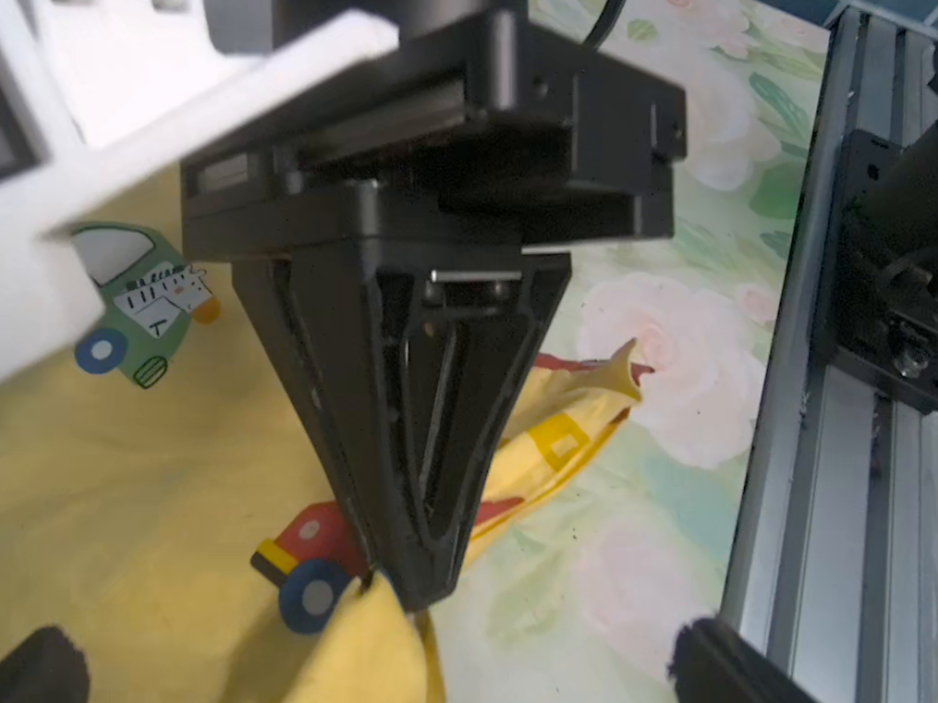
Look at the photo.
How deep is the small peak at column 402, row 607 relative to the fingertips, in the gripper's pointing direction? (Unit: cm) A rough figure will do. 3cm
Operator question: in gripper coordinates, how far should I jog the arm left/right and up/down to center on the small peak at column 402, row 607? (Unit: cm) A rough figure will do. Right 1cm, then down 3cm
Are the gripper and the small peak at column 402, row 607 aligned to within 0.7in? Nope
